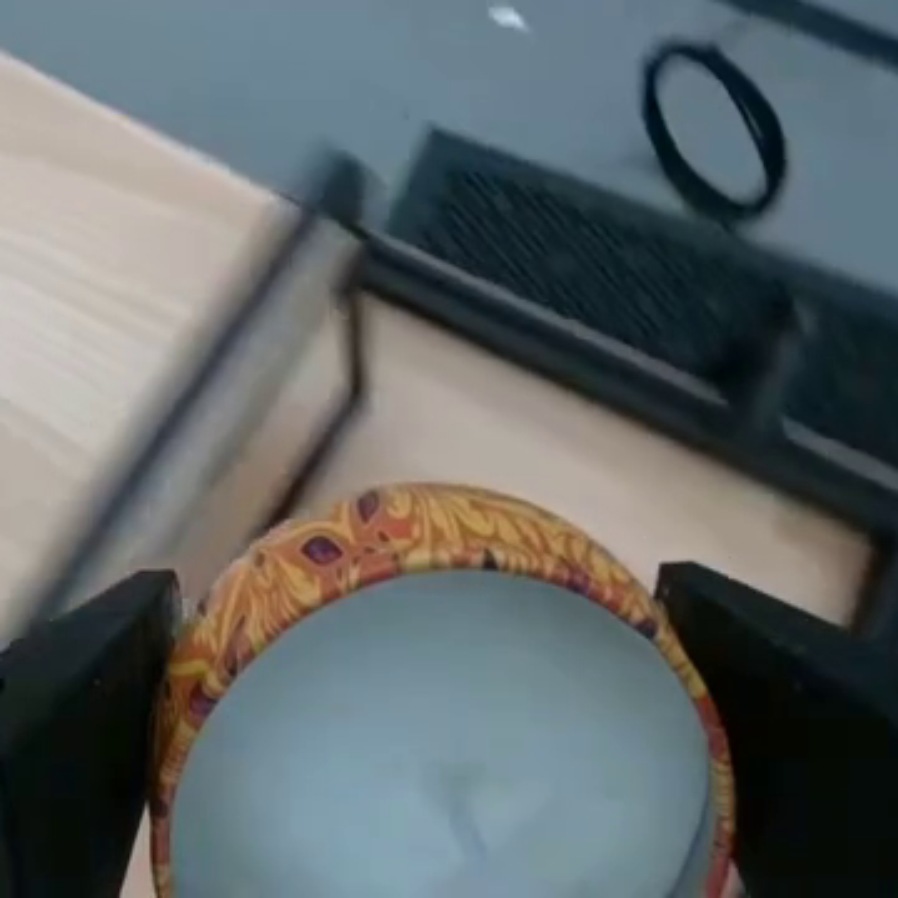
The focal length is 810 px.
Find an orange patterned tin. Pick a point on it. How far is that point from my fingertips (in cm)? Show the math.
Where the fingertips would meet: pixel (414, 595), depth ≈ 10.9 cm
Orange patterned tin: pixel (442, 674), depth ≈ 7.8 cm
Forward = object depth - fingertip depth = 7.8 - 10.9 = -3.1 cm
Right of the fingertips ≈ 0.0 cm
Down from the fingertips ≈ 0.3 cm
Straight-line distance = √(forward² + right² + down²) = √((-3.1)² + 0.0² + 0.3²) = 3.1 cm
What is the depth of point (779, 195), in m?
1.193
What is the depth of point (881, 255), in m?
1.167
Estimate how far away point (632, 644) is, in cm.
7.9
